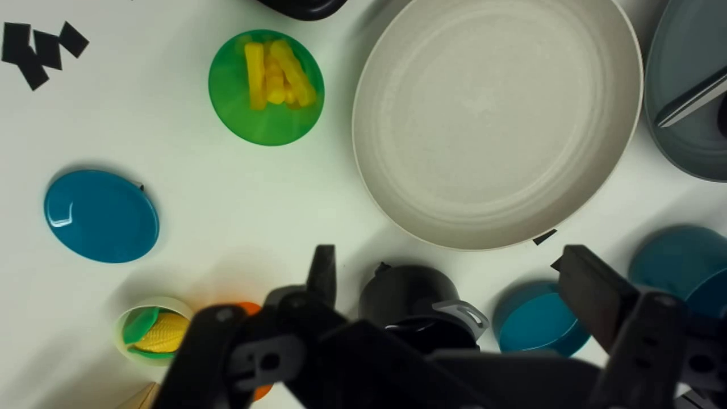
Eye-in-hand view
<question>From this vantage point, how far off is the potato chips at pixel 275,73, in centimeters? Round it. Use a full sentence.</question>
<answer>In camera coordinates, the potato chips at pixel 275,73 has a depth of 31 cm.</answer>
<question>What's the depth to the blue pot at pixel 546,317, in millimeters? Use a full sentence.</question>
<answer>In camera coordinates, the blue pot at pixel 546,317 has a depth of 472 mm.</answer>
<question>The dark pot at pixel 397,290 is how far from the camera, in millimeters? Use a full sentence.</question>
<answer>The camera is separated from the dark pot at pixel 397,290 by 393 mm.</answer>
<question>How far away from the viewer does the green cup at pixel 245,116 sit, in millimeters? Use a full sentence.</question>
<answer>The green cup at pixel 245,116 sits 307 mm from the camera.</answer>
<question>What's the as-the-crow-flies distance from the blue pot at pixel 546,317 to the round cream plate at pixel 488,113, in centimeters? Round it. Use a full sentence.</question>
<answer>The real-world distance between the blue pot at pixel 546,317 and the round cream plate at pixel 488,113 is approximately 25 cm.</answer>
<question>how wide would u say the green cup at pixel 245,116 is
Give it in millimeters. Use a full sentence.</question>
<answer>The estimated width of the green cup at pixel 245,116 is 80 mm.</answer>
